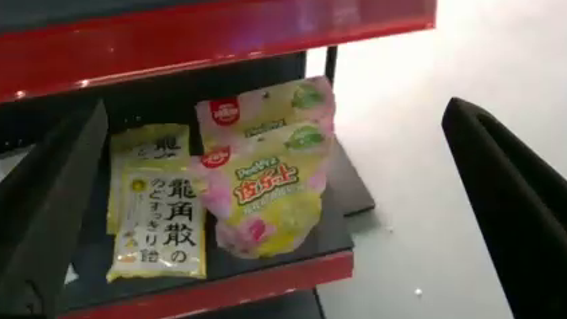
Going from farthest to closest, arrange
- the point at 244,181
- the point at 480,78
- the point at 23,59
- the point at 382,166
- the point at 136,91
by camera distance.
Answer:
the point at 480,78
the point at 382,166
the point at 136,91
the point at 244,181
the point at 23,59

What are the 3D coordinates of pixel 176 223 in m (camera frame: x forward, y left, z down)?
(0.619, 0.151, 0.090)

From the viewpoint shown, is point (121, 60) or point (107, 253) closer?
point (121, 60)

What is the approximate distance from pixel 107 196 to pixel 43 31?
466 millimetres

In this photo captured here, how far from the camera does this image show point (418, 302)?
4.009ft

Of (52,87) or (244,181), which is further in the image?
(244,181)

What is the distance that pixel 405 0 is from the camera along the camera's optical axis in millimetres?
289

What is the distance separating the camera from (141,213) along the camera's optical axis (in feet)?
2.04

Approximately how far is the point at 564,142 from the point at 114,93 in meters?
1.55

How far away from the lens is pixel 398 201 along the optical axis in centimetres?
138.8

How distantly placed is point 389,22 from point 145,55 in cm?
15.9

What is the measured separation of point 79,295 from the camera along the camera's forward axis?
0.57 meters

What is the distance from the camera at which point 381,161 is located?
1471mm

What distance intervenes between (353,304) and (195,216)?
27.57 inches

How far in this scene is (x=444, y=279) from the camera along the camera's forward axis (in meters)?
1.26

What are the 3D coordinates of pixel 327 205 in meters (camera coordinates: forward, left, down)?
(0.680, -0.066, 0.069)

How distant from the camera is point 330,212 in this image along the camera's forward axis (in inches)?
26.49

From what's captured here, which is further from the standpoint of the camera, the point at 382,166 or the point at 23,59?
the point at 382,166

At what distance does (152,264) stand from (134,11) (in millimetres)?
414

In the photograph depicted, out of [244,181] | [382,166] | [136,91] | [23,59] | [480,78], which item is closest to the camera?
[23,59]

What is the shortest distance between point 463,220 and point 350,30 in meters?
1.22

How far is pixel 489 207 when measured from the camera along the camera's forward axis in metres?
0.11

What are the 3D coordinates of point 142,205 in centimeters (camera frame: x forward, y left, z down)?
(62.8, 20.3, 6.8)
